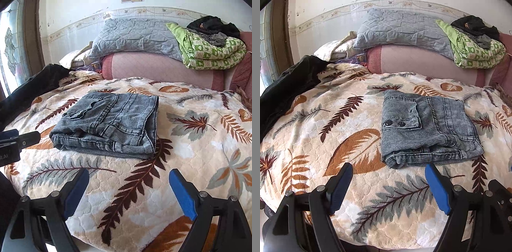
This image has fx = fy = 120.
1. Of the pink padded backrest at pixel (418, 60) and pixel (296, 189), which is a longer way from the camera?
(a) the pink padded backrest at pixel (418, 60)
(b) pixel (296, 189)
a
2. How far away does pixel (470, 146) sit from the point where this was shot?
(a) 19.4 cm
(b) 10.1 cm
a
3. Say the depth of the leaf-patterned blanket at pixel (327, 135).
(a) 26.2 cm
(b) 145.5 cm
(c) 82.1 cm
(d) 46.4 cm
a
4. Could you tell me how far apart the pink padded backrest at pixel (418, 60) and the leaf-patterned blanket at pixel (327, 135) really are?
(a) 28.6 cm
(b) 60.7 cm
b
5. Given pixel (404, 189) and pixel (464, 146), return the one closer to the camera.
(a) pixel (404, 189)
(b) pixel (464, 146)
a
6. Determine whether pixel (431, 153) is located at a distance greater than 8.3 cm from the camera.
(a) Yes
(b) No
a
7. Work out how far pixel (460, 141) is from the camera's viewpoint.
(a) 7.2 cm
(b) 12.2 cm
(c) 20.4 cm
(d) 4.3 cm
c
